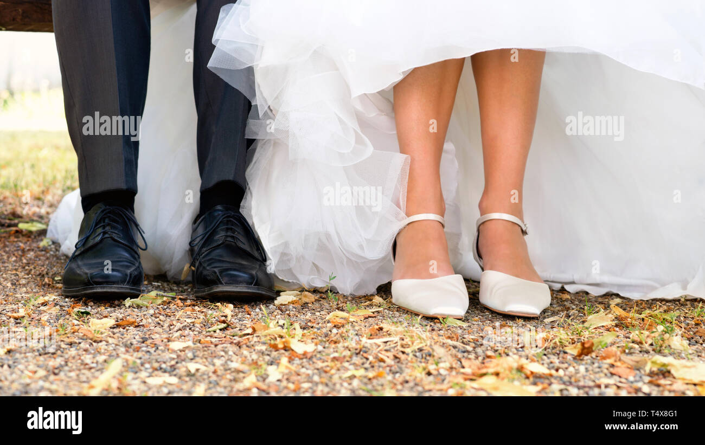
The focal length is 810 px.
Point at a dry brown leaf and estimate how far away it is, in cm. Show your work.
Position in the image: (499, 386)
Opposite edges: (469, 381), (533, 393)
Size in pixels = sqrt((533 - 469)**2 + (393 - 381)**2) = 65 px
Physical size ~ 6.5 cm
Depth = focal length * physical size / size in pixels = 810 * 6.5 / 65 = 81.0 cm
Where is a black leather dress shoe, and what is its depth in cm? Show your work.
Position in the image: (106, 255)
Opposite edges: (95, 297), (119, 205)
Size in pixels = sqrt((119 - 95)**2 + (297 - 205)**2) = 95 px
Physical size ~ 12.5 cm
Depth = focal length * physical size / size in pixels = 810 * 12.5 / 95 = 106.6 cm
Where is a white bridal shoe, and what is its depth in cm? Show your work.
Position in the image: (430, 288)
Opposite edges: (404, 219), (443, 317)
Size in pixels = sqrt((443 - 404)**2 + (317 - 219)**2) = 105 px
Physical size ~ 13.3 cm
Depth = focal length * physical size / size in pixels = 810 * 13.3 / 105 = 102.6 cm
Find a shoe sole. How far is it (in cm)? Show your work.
Position in the image: (103, 291)
Opposite edges: (61, 291), (141, 291)
Size in pixels = 141 - 61 = 80 px
Physical size ~ 10.2 cm
Depth = focal length * physical size / size in pixels = 810 * 10.2 / 80 = 103.3 cm
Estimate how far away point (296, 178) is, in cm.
111.5
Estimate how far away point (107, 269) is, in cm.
104.0
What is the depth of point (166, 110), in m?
1.277
